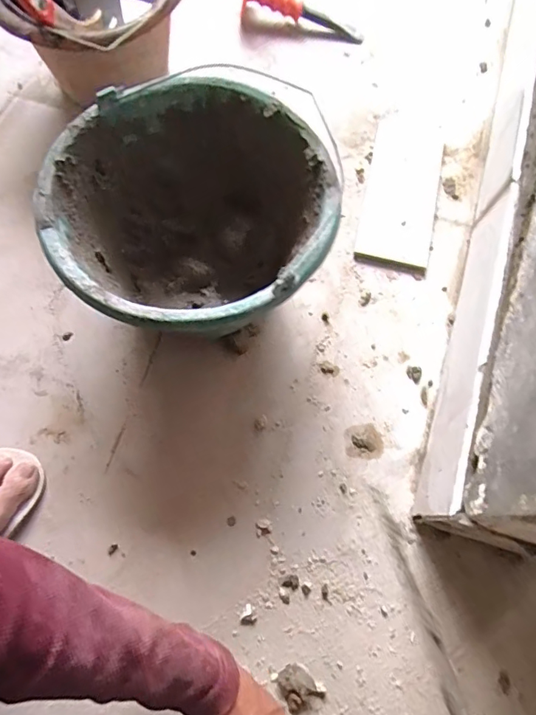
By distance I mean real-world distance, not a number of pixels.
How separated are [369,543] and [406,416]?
0.489ft

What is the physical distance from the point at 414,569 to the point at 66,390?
431 mm

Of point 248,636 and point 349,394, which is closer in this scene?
point 248,636

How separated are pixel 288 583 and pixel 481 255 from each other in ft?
1.475

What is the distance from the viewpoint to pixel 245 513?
0.515 m

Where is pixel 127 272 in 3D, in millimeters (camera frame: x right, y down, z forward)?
(-162, -99, 551)

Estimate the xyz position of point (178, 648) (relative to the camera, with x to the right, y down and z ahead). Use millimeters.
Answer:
(-62, 200, 328)

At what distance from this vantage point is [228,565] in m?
0.498

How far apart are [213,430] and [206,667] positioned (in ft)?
0.805

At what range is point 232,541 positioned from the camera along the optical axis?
0.506m

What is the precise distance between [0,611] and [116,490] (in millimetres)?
260

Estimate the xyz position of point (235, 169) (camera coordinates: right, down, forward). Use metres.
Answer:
(-0.037, -0.216, 0.549)

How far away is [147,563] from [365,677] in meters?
0.245

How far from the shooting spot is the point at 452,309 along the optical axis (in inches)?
23.85

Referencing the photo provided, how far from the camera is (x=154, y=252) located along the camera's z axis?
1.873ft

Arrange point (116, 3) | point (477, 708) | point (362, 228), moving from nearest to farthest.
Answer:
point (477, 708) < point (362, 228) < point (116, 3)

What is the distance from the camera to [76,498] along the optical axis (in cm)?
51.1

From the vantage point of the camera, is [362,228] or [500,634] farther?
[362,228]

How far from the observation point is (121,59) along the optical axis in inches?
22.60

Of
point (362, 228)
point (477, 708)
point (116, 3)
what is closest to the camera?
point (477, 708)

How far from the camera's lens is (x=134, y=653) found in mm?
306

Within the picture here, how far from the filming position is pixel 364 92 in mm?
722
